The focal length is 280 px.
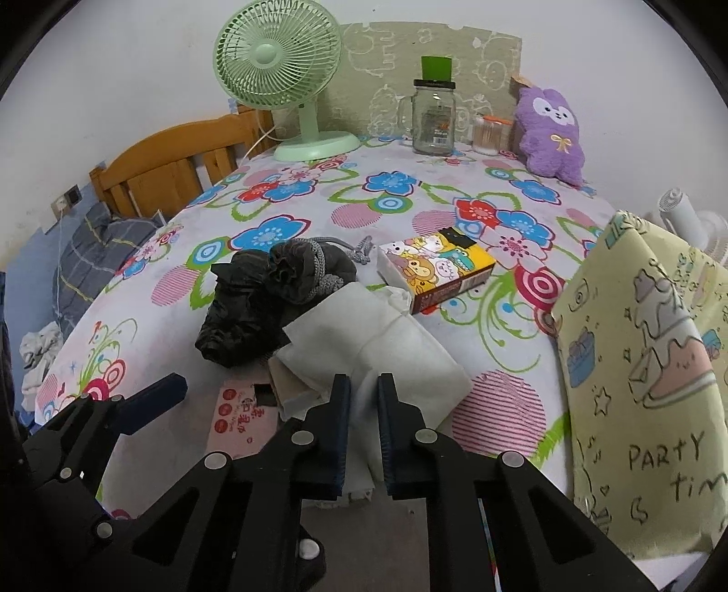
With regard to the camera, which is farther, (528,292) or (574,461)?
(528,292)

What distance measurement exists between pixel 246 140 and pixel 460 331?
2.214 feet

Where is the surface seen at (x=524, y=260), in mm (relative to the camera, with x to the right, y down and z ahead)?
(146, -46, 219)

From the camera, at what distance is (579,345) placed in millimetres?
121

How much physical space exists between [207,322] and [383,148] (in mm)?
461

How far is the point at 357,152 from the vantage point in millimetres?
450

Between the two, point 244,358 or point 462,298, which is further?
point 462,298

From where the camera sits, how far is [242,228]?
0.287m

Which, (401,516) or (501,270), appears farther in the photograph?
(501,270)

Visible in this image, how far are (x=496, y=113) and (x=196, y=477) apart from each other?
684mm

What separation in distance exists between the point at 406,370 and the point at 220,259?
0.712 ft

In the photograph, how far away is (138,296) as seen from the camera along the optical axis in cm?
22.6

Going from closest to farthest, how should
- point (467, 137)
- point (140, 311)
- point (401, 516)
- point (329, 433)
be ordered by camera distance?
point (329, 433)
point (401, 516)
point (140, 311)
point (467, 137)

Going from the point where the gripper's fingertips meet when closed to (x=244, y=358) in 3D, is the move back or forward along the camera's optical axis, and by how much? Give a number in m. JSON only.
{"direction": "forward", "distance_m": 0.027}

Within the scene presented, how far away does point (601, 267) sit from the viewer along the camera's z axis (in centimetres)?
10.0

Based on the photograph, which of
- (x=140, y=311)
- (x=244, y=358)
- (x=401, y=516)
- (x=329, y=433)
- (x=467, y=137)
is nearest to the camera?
(x=329, y=433)

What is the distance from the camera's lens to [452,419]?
5.34 inches

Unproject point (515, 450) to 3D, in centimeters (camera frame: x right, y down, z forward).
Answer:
(8.1, 7.3, 11.9)

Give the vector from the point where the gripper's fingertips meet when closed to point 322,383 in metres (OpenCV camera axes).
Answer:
(-0.020, -0.003, 0.000)

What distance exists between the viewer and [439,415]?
0.432 ft

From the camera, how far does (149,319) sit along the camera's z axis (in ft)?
0.660

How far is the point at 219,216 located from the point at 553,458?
0.411 metres

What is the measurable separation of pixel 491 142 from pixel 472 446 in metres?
0.532

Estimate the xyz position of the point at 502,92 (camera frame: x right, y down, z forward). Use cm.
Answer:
(29.1, -45.6, 39.3)

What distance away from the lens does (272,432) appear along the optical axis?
0.425 feet

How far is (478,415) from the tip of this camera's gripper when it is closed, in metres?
0.065

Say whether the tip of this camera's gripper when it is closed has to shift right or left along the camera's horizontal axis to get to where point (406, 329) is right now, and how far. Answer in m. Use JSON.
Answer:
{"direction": "right", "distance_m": 0.022}
